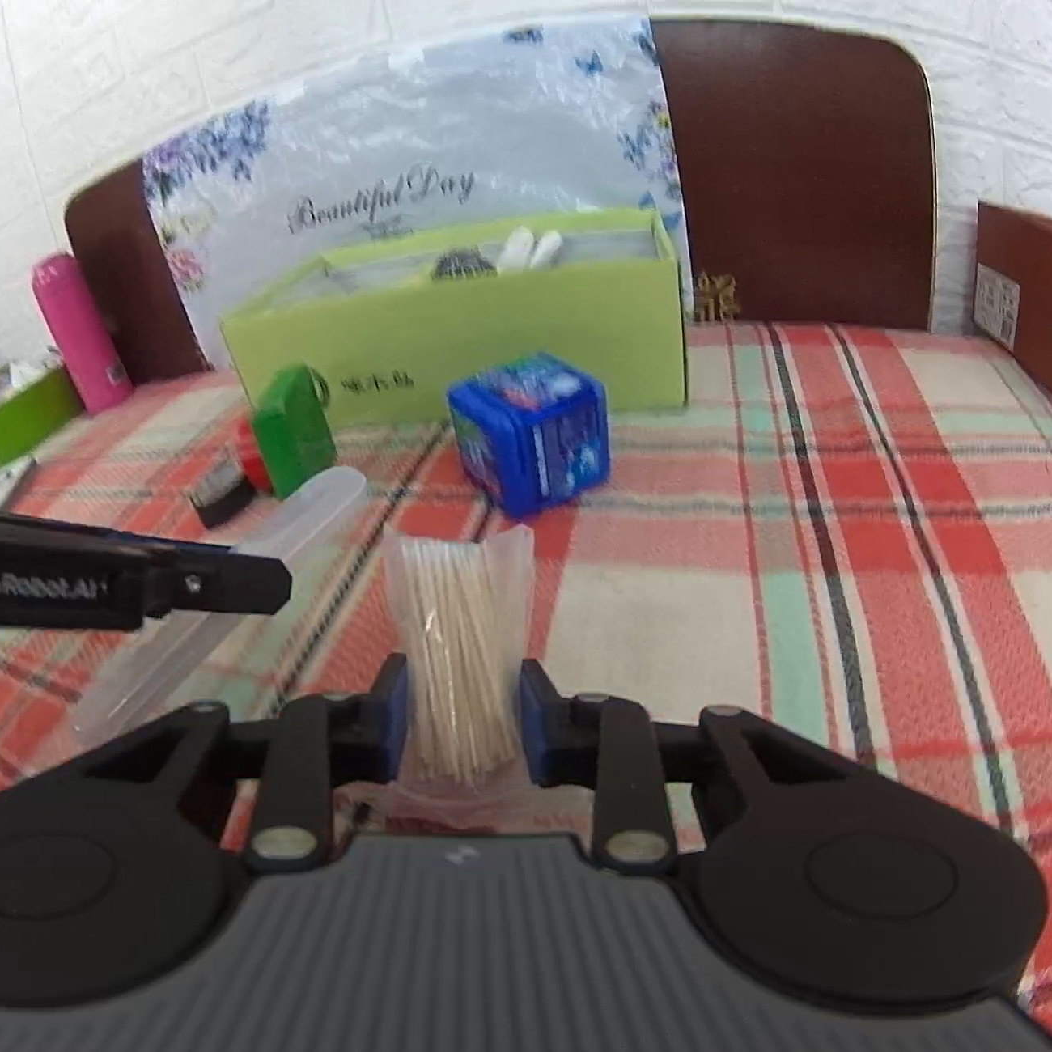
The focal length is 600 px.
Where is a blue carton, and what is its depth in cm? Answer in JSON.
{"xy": [532, 436], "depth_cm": 25.1}
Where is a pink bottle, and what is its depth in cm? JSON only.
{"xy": [60, 286], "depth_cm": 51.4}
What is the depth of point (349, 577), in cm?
26.6
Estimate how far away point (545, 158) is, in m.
0.385
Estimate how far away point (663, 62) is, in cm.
31.4
